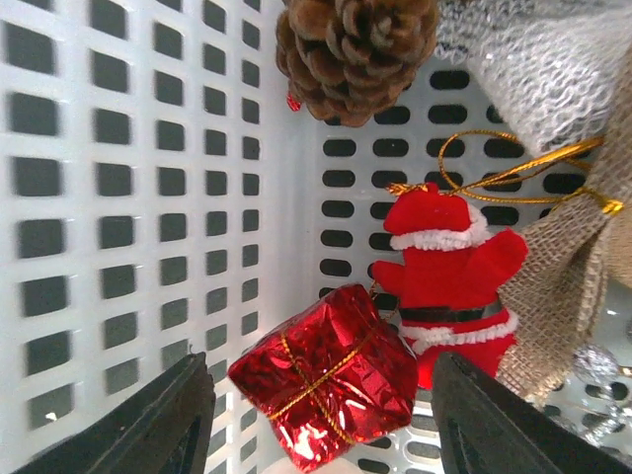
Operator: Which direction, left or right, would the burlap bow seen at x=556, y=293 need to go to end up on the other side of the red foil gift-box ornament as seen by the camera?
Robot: left
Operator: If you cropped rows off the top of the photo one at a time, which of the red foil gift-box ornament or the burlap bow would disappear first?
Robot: the burlap bow
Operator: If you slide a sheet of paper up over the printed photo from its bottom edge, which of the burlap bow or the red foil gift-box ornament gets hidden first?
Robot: the red foil gift-box ornament
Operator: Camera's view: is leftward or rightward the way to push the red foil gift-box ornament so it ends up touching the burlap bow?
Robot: rightward
